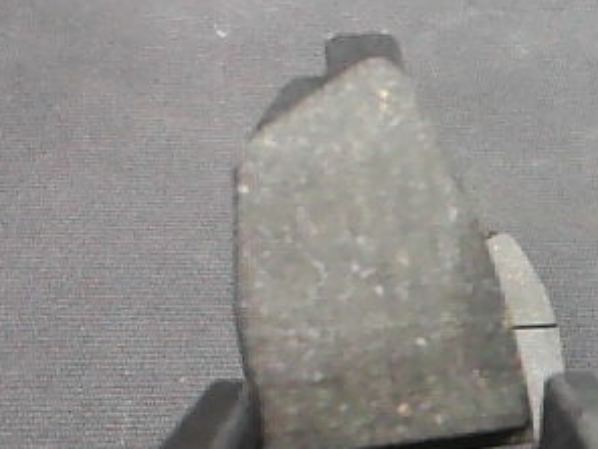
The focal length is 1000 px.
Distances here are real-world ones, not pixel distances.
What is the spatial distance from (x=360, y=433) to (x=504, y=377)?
0.018 m

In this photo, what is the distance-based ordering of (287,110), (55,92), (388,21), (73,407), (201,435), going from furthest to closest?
(388,21)
(55,92)
(73,407)
(287,110)
(201,435)

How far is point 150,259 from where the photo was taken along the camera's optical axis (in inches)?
16.42

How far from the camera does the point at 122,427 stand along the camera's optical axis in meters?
0.371

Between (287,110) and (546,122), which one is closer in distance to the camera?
(287,110)

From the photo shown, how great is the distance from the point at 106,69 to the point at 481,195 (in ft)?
0.619

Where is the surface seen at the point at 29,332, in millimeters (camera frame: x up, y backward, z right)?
(-41, -393, -101)

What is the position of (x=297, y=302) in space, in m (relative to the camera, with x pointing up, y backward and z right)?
(-0.009, -0.119, 0.000)

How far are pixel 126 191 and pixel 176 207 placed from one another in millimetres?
23

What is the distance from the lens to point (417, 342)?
116 millimetres

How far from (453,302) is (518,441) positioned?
18 millimetres

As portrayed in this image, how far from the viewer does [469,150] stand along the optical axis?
466 millimetres

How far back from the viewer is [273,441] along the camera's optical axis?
0.375 ft

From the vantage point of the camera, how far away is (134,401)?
377 millimetres

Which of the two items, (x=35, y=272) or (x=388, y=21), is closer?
(x=35, y=272)

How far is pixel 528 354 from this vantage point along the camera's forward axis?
382 mm

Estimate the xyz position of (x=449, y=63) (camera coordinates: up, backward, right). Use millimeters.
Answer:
(82, -504, 77)

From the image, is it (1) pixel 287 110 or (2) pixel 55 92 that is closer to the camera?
(1) pixel 287 110

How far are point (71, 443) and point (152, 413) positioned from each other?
0.095 feet

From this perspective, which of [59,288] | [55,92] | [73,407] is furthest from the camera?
[55,92]

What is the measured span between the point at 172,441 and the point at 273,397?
14 millimetres

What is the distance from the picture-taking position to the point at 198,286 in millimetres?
410

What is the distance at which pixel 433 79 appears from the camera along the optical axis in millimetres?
495
